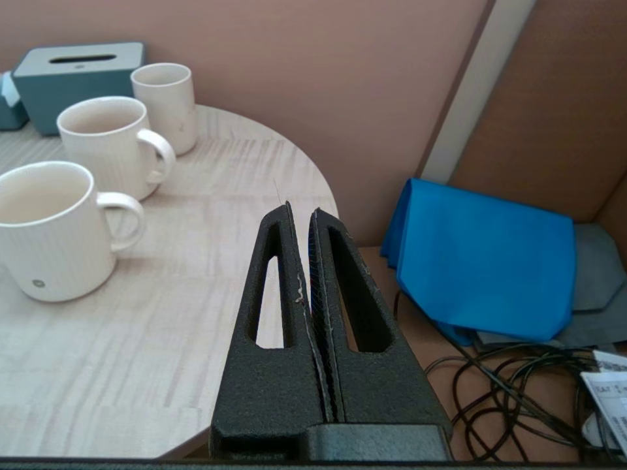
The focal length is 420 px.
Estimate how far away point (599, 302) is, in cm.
62.9
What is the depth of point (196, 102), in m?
0.712
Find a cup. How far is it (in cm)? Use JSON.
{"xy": [174, 123], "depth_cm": 52.9}
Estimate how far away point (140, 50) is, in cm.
61.1
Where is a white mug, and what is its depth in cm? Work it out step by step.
Position in the image: (40, 204)
Edges: (26, 165), (104, 281)
Size in pixels = √((104 − 26)² + (281 − 165)²) = 140 px
Real size ≈ 11.9 cm
Depth = focal length × real size / size in pixels = 420 × 11.9 / 140 = 35.7 cm
